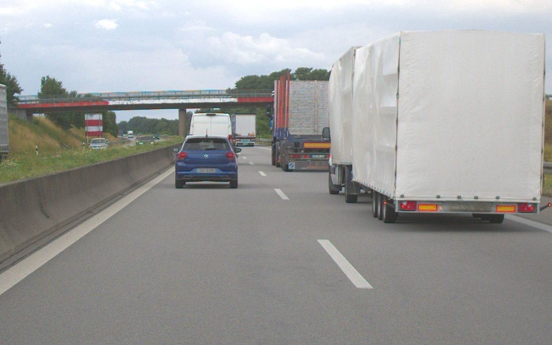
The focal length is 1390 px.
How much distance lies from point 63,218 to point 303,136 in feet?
105

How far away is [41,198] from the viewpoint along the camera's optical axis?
20.1 metres

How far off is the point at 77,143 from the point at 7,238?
1480 centimetres

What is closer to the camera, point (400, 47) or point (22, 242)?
point (22, 242)

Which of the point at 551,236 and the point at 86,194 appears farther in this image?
the point at 86,194

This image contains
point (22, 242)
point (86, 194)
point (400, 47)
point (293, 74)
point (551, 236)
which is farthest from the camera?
point (293, 74)

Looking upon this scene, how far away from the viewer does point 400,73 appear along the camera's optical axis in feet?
72.1

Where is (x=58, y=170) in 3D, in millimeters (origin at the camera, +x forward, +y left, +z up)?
(23738, 3740, 27)

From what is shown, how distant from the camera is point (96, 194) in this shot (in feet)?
87.2

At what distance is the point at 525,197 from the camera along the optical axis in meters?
19.7

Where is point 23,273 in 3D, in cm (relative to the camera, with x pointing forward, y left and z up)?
(1452, 266, -105)

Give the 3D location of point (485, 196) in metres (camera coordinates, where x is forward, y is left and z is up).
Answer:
(19.73, -2.97, -0.34)

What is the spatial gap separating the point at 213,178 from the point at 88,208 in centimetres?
1185

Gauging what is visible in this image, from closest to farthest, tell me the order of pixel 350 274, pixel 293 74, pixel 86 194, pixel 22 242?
pixel 350 274 → pixel 22 242 → pixel 86 194 → pixel 293 74

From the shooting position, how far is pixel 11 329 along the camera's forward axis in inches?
418

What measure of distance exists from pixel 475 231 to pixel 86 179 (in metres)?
8.03

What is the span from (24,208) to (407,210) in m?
6.70

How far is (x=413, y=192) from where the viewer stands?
65.7ft

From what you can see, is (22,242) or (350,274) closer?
(350,274)

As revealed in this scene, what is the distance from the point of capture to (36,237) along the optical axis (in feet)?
58.8

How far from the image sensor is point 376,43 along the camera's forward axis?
27062mm

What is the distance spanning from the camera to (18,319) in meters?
11.1

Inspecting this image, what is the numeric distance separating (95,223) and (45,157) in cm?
433
